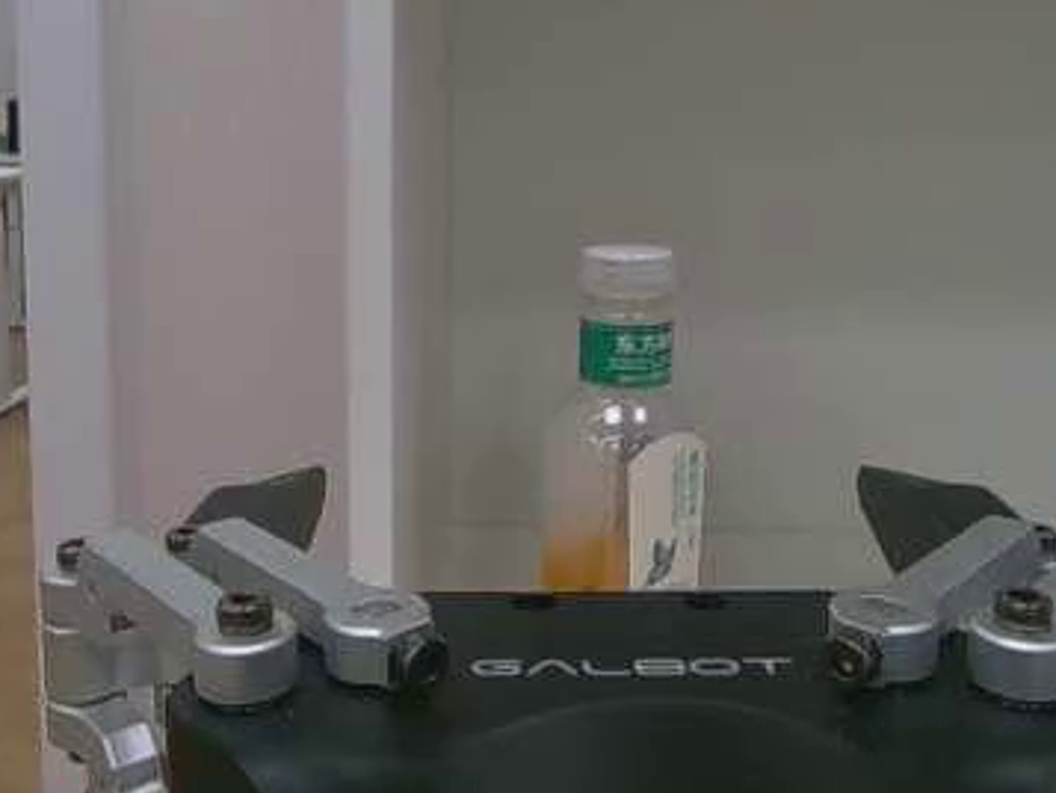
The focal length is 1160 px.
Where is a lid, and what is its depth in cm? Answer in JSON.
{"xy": [625, 267], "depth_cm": 47.0}
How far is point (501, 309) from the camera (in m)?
0.682
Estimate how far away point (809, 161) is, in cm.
66.6
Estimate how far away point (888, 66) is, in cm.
65.7
